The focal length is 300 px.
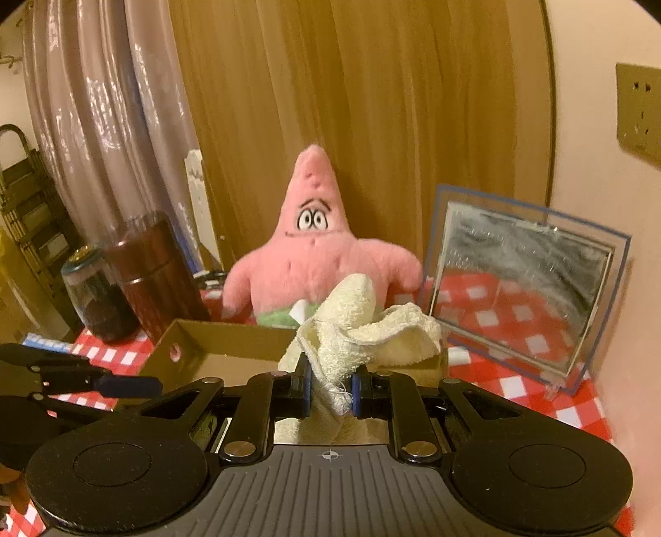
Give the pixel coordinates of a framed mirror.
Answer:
(524, 298)

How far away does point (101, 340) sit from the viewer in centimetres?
44.9

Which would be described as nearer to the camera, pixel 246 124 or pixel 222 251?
pixel 246 124

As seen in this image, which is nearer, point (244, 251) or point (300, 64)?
point (300, 64)

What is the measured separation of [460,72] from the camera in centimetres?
28.4

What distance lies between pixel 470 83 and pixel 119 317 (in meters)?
0.629

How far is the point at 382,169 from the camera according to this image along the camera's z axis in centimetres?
37.9

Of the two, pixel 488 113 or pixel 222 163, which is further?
pixel 222 163

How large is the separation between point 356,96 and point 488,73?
17.3 cm

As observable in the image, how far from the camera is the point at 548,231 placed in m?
0.235

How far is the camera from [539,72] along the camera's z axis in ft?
0.837

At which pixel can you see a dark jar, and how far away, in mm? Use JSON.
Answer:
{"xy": [97, 293], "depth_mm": 408}

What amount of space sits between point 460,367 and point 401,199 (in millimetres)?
230

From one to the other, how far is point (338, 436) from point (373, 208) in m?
0.344

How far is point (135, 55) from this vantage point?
0.912 m

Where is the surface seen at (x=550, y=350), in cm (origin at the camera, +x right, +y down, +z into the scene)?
(22.7, 6.6, 25.4)

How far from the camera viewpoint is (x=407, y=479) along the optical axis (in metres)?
0.048

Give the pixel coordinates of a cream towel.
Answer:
[364,330]

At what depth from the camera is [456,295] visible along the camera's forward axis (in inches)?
12.81

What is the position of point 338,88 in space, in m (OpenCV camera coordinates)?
(0.011, -0.242, 0.322)
